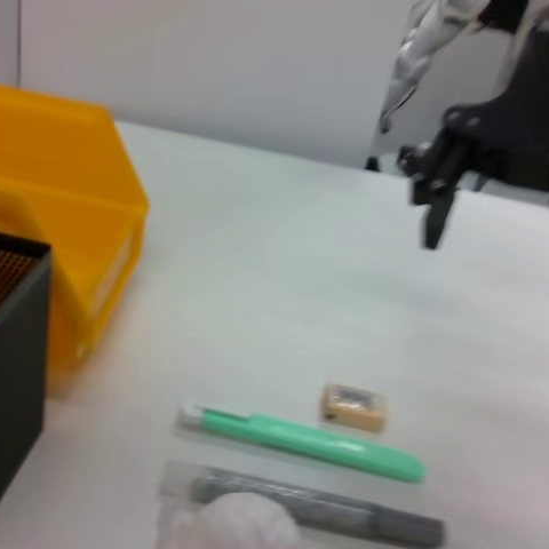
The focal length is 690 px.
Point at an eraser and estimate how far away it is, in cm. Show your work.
Position in the image: (353, 405)
Edge pixels: (322, 400), (386, 416)
Apparent size = sqrt((386 - 322)^2 + (416 - 400)^2) = 66 px
Physical size ≈ 3.5 cm
Distance = focal length * physical size / apparent size = 690 * 3.5 / 66 = 36.6 cm
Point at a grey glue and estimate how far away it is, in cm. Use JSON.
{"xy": [325, 510], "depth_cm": 32.2}
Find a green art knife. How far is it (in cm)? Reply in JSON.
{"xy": [302, 442], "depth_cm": 36.3}
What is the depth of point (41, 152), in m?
0.453
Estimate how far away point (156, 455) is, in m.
0.355
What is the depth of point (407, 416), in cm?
40.7
